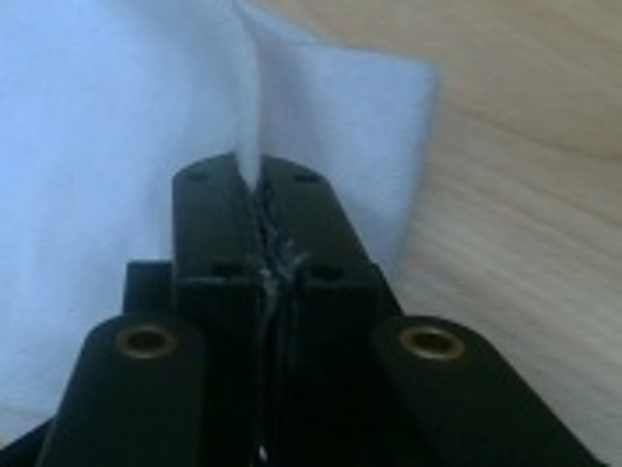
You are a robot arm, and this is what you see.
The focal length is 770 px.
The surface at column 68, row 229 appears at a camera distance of 109 millimetres.
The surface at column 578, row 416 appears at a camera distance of 128 millimetres.
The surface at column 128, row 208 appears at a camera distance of 110 millimetres.
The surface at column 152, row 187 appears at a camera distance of 111 millimetres.
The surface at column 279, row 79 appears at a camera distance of 118 millimetres.
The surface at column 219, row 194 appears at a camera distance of 93 millimetres.
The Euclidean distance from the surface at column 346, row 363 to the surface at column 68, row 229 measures 51 millimetres.
